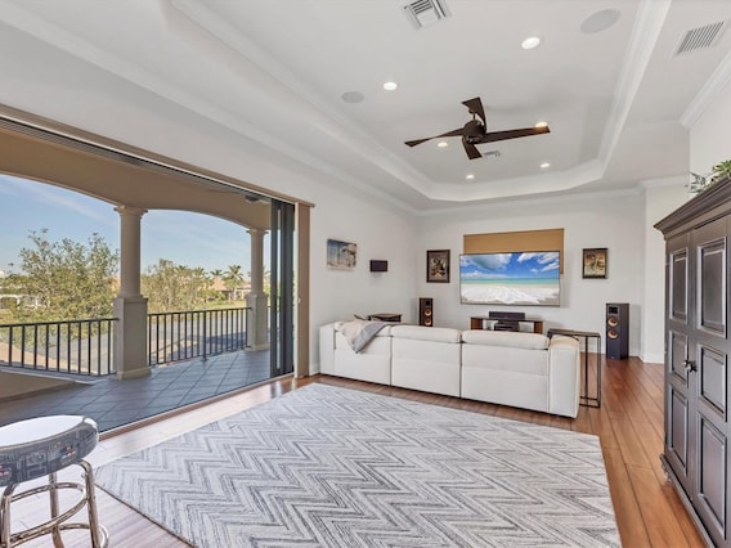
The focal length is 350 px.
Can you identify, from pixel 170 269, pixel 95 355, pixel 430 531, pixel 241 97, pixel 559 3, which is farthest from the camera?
pixel 170 269

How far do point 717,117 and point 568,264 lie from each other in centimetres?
400

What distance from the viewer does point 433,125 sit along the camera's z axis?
164 inches

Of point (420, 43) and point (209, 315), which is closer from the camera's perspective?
point (420, 43)

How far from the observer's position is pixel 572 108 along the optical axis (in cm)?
380

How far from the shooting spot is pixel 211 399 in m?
3.72

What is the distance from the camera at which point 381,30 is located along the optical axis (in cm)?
262

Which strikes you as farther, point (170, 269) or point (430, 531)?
point (170, 269)

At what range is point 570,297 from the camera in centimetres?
660

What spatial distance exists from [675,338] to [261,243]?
5.88m

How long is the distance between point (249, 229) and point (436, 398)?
4.44 m

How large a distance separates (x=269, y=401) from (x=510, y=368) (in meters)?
2.45

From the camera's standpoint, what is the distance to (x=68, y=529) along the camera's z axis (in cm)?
171

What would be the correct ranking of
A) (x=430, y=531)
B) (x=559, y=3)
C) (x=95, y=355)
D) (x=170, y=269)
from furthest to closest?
1. (x=170, y=269)
2. (x=95, y=355)
3. (x=559, y=3)
4. (x=430, y=531)

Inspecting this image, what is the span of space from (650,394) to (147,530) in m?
4.84

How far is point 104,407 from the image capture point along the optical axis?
11.4 ft

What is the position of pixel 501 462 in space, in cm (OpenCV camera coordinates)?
(94, 131, 246)

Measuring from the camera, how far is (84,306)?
416 centimetres

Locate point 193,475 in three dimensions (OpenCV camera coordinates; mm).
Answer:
(-1105, 1293, 2265)

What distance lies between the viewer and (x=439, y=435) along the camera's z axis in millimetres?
2880

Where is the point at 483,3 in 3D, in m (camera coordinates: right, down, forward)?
(0.78, -1.81, 2.36)

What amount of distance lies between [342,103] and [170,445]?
3480mm

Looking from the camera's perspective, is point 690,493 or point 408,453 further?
point 408,453
